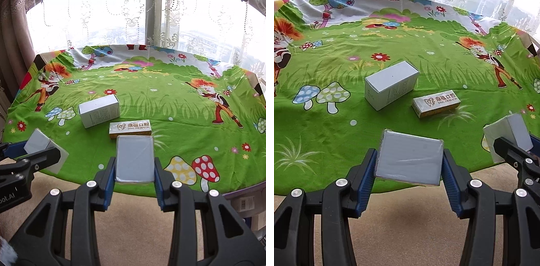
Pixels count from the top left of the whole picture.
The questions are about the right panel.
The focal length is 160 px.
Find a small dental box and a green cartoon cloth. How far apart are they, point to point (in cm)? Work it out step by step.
Small dental box: pixel (437, 103), depth ≈ 25.0 cm
Green cartoon cloth: pixel (437, 55), depth ≈ 37.4 cm
Difference in the image plane ≈ 12.6 cm
Depth difference = 37.4 - 25.0 = 12.4 cm
Straight-line distance = √(difference in the image plane² + depth difference²) = √(12.6² + 12.4²) = 17.7 cm
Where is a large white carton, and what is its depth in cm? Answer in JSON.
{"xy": [390, 88], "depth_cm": 22.2}
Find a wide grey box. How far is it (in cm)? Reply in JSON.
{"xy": [409, 159], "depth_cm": 10.0}
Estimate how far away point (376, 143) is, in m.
0.209
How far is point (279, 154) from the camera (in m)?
0.164
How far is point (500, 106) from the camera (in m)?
0.307
